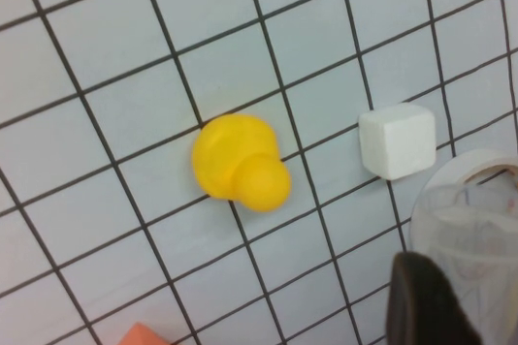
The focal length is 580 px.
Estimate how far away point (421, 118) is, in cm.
41.0
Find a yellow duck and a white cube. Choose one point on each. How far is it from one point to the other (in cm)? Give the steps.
Yellow duck: pixel (239, 167), depth: about 35.8 cm
White cube: pixel (396, 134), depth: about 40.6 cm
Gap in the image plane: about 11.0 cm
Depth gap = 40.6 - 35.8 = 4.8 cm
Straight-line distance = sqrt(gap in the image plane^2 + depth gap^2) = sqrt(11.0^2 + 4.8^2) = 12.0 cm
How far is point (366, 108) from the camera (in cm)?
42.3
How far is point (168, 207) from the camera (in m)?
0.388
